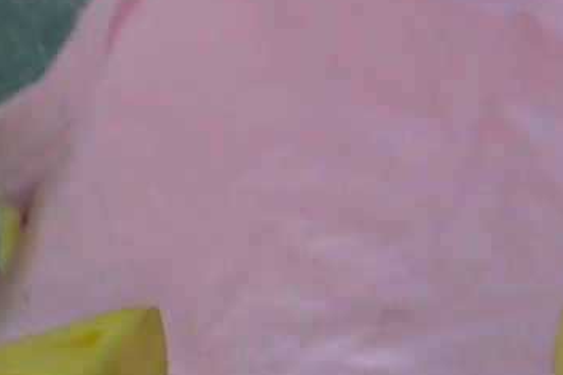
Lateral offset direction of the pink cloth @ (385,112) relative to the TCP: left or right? right
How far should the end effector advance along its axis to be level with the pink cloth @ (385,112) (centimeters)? roughly 23 centimeters
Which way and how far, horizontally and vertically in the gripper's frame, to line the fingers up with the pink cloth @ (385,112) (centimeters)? right: 1 centimeter / down: 8 centimeters
